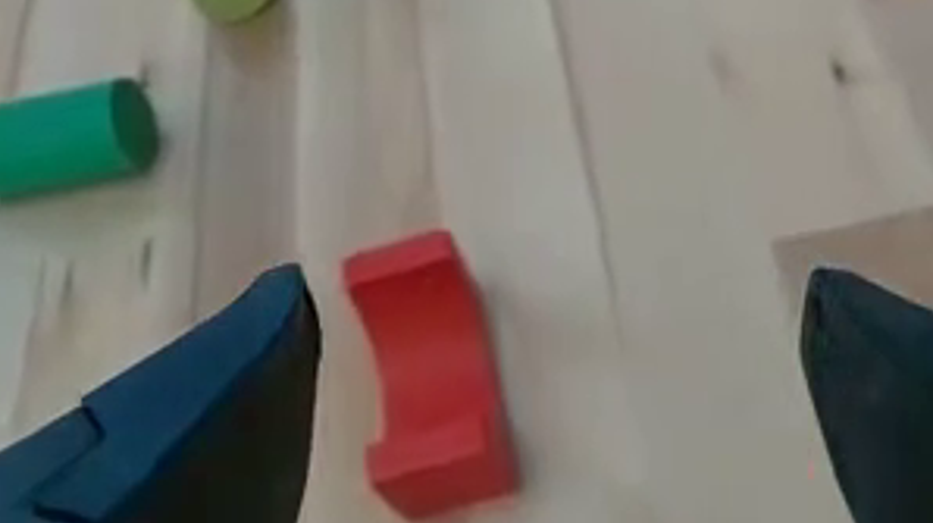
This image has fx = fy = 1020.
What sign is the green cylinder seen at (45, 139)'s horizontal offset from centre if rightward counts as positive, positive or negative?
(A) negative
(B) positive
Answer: A
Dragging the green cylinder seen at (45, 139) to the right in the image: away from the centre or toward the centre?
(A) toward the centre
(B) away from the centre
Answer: A
